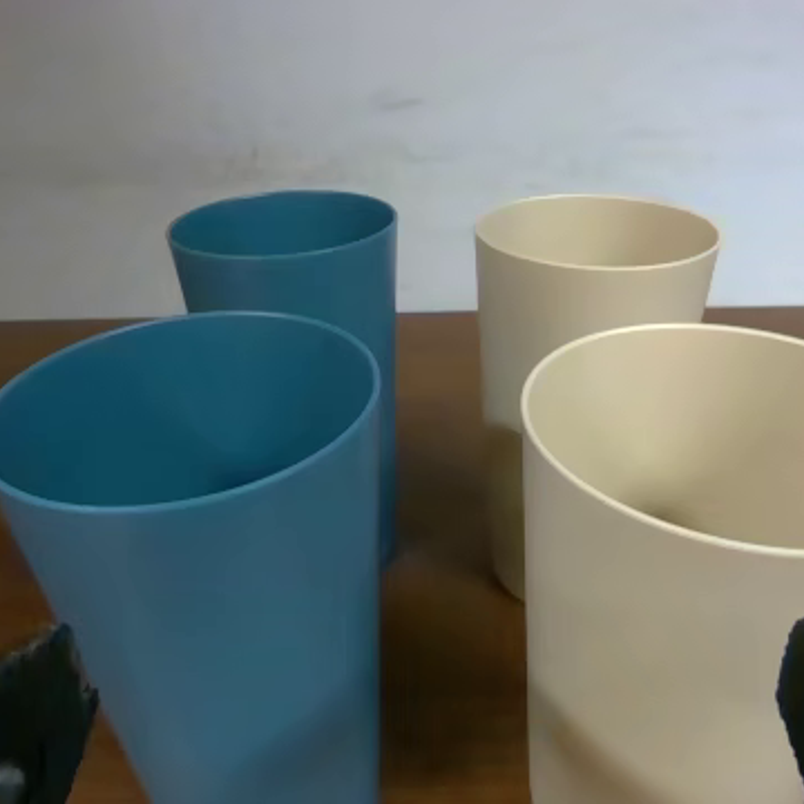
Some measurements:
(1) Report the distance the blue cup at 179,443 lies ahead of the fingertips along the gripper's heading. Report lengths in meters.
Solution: About 0.112 m.
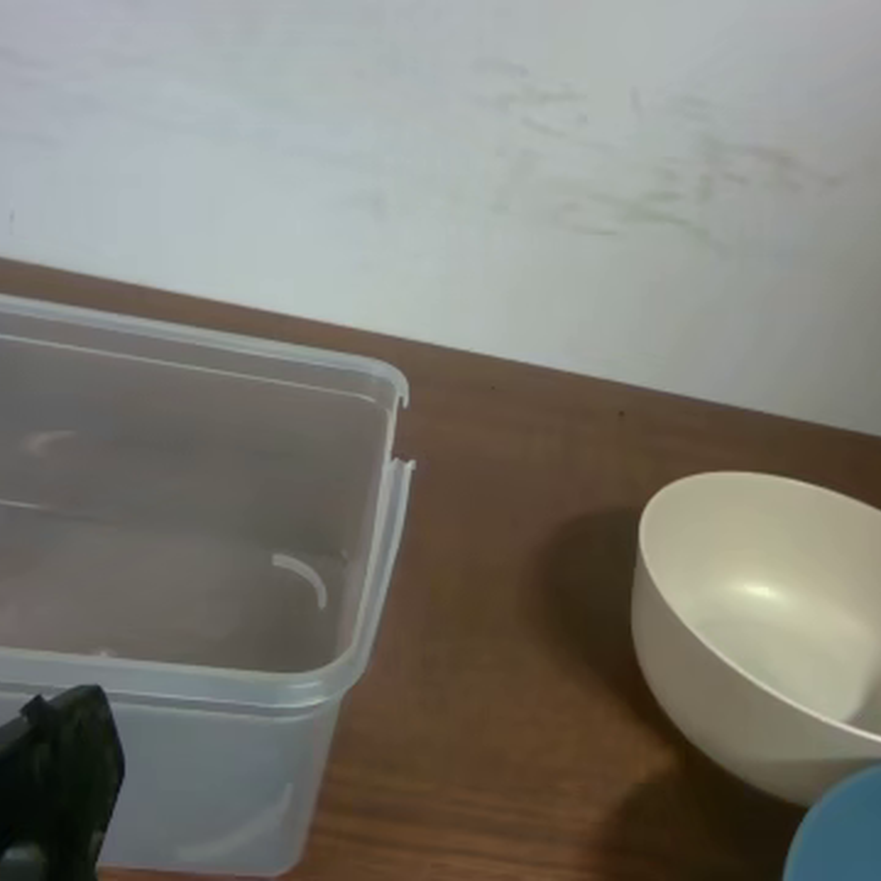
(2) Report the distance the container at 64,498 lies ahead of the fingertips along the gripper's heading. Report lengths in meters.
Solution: About 0.241 m.
